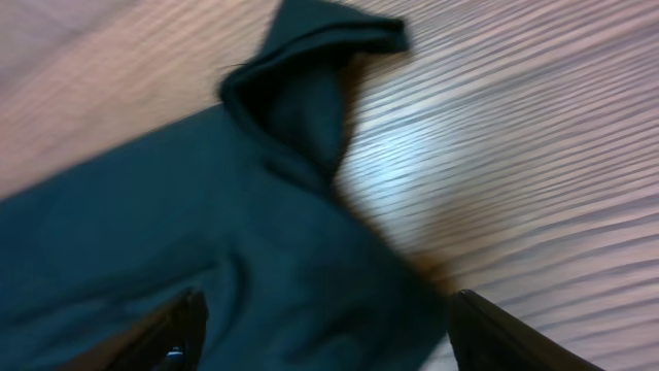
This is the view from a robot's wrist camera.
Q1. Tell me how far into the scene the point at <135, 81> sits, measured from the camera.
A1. 25.5 centimetres

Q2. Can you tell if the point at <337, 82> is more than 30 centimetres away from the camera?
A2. no

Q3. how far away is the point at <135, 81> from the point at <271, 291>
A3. 18.9 centimetres

